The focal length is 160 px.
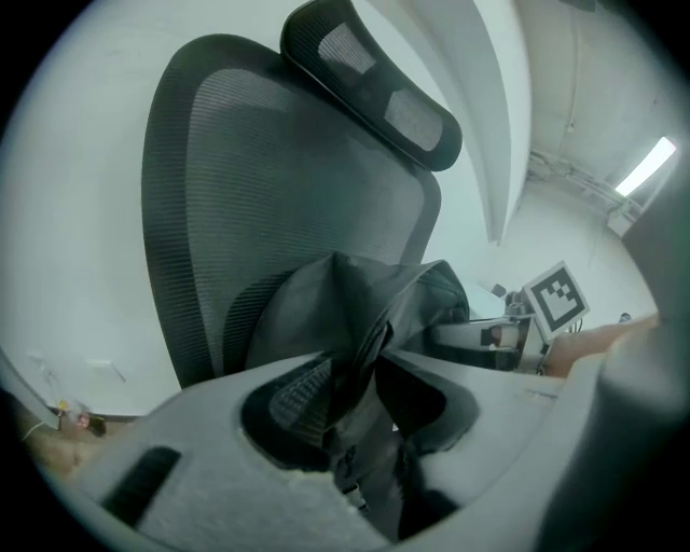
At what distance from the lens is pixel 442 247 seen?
2.363 ft

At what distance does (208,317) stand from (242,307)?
0.047 meters

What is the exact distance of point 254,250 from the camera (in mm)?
169

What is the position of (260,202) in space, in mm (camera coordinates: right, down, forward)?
(-95, -80, 158)

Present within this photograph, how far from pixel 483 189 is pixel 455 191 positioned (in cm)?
57.6

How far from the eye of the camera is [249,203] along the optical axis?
0.151 metres

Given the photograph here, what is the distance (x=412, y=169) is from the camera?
284 mm

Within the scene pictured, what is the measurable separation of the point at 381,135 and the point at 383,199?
109 millimetres

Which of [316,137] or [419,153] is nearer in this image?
[316,137]

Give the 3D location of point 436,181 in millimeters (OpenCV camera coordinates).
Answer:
(219, -230, 340)

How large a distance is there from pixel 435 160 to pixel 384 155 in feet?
0.394

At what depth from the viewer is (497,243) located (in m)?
2.163

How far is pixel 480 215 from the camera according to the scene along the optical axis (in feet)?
3.373

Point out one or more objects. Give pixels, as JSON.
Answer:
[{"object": "bag", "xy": [356, 303]}]

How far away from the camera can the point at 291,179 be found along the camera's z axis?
6.74 inches

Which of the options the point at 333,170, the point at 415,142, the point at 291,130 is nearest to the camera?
the point at 291,130

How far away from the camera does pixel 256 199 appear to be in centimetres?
15.4

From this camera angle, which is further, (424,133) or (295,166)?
(424,133)
